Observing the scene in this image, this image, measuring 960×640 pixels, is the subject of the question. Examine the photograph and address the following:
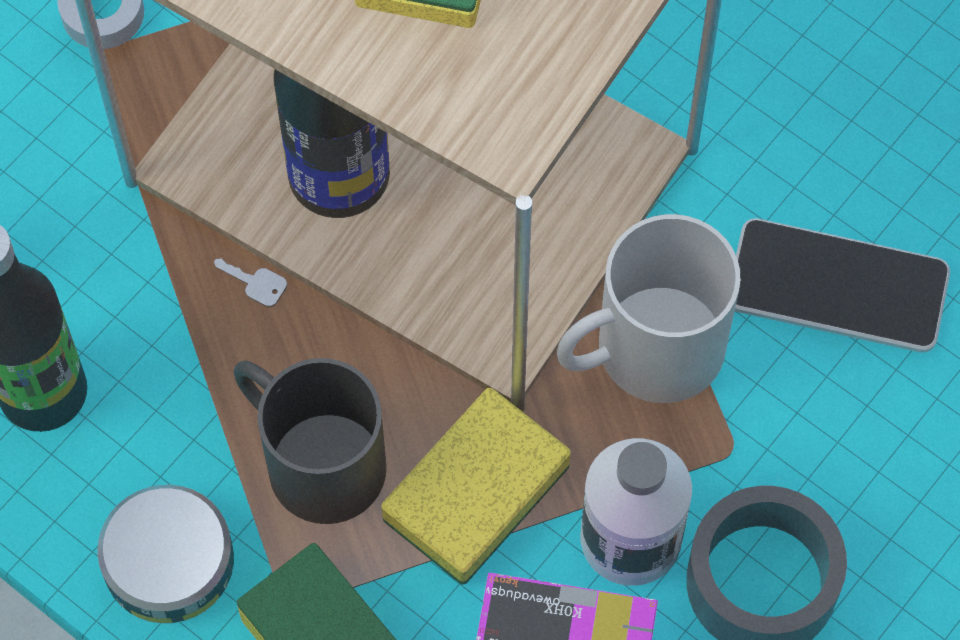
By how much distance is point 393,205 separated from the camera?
1.865 meters

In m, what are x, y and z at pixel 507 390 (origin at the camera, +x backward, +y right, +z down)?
(-1.811, 0.018, 0.047)

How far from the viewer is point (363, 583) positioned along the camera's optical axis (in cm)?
177.0

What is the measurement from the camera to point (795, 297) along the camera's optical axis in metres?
1.842

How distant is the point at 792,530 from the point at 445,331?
26.5 cm

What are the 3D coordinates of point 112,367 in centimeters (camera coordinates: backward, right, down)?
(-183.2, -24.6, 3.2)

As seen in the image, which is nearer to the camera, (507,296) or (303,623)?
(303,623)

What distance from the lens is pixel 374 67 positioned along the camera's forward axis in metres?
1.562

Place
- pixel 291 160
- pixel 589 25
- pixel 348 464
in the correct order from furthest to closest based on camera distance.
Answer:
pixel 291 160, pixel 348 464, pixel 589 25

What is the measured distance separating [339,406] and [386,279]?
0.333ft

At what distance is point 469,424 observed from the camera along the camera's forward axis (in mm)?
1782

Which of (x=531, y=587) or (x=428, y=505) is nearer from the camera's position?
(x=531, y=587)

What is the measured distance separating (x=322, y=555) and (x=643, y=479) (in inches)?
8.72

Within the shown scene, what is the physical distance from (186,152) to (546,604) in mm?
468

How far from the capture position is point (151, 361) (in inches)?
72.19

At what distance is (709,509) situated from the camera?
5.878 ft

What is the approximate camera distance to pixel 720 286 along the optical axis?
179.2cm
